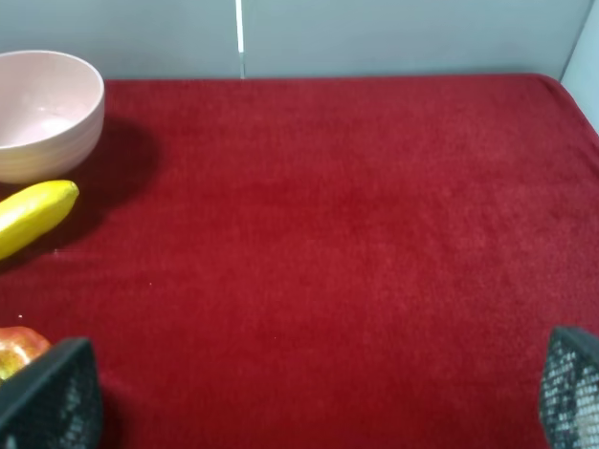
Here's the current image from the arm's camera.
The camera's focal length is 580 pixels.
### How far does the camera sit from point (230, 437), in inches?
The depth is 15.2 inches.

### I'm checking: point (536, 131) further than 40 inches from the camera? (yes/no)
no

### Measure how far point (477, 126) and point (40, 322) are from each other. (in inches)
Just about 18.3 inches.

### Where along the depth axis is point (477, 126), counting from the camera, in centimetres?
Its depth is about 62.9 centimetres.

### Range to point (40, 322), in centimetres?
Roughly 44.0 centimetres.

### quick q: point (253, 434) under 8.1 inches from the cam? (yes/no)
no

